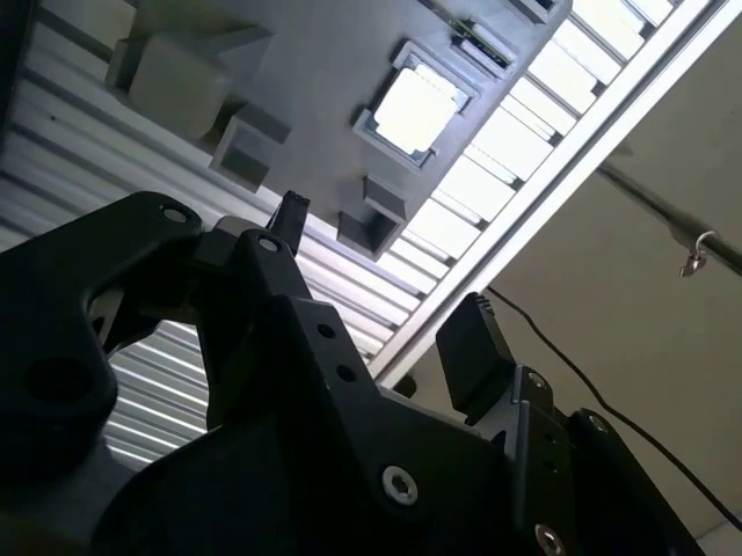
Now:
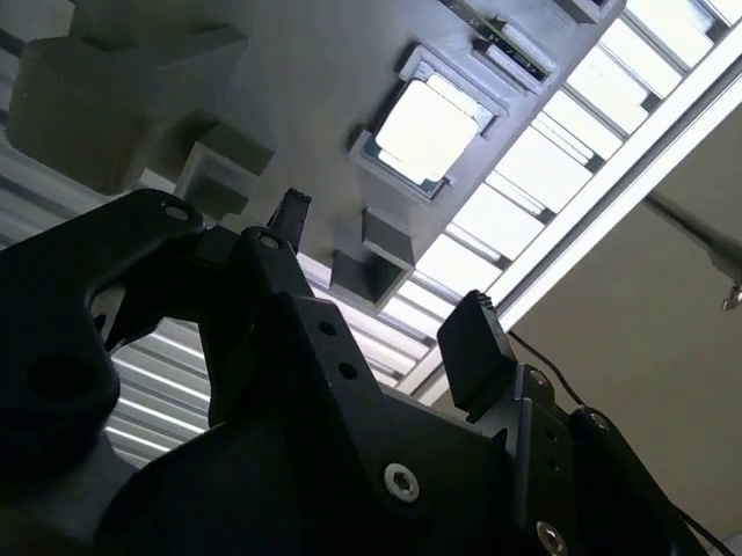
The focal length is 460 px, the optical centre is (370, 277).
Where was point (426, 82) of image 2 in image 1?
[414, 70]
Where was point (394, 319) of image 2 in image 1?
[390, 275]
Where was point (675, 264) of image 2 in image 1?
[661, 255]
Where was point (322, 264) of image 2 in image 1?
[329, 225]
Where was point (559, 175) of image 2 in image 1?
[525, 148]
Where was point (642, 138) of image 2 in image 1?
[593, 118]
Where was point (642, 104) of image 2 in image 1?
[592, 90]
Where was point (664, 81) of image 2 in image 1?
[608, 71]
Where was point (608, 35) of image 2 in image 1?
[559, 33]
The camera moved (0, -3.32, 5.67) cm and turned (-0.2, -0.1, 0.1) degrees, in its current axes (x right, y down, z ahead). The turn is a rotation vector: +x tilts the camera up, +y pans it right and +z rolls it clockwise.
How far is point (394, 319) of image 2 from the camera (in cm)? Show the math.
Same point in image 1: (390, 275)
Lens distortion: small
With the camera's turn undone = (390, 275) rotated by (0.2, 0.1, -0.1) degrees = (391, 273)
Parallax in y = 273 - 319 = -46 px
Pixels from centre = 273 - 277 = -4 px
Depth = (focal length * move down - pixels from centre * move ahead) / parallax = (460 * (-3.32) - (-4) * 5.67) / (-46) = (-1527.2 - (-22.68)) / (-46) = -1504.52 / (-46) = 32.7 cm
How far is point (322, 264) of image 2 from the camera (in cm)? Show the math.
Same point in image 1: (329, 225)
Lens distortion: small
With the camera's turn undone = (329, 225) rotated by (0.2, 0.1, -0.1) degrees = (330, 223)
Parallax in y = 223 - 264 = -41 px
Pixels from centre = 223 - 277 = -54 px
Depth = (focal length * move down - pixels from centre * move ahead) / parallax = (460 * (-3.32) - (-54) * 5.67) / (-41) = (-1527.2 - (-306.18)) / (-41) = -1221.02 / (-41) = 29.8 cm
